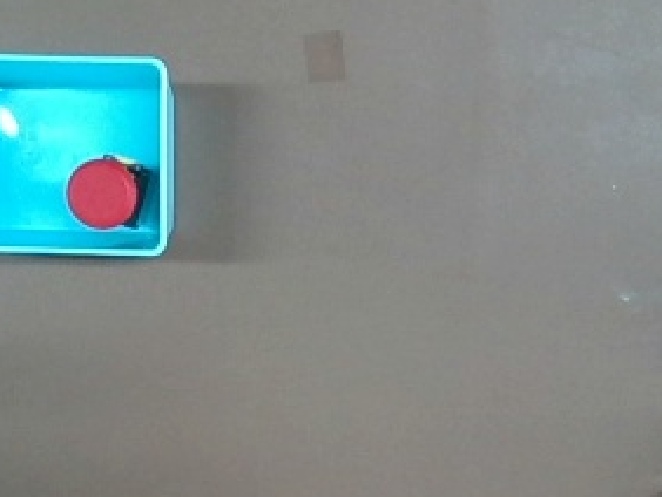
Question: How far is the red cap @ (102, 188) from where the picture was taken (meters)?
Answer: 0.495 meters

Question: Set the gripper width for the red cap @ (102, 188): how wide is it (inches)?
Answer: 1.6 inches

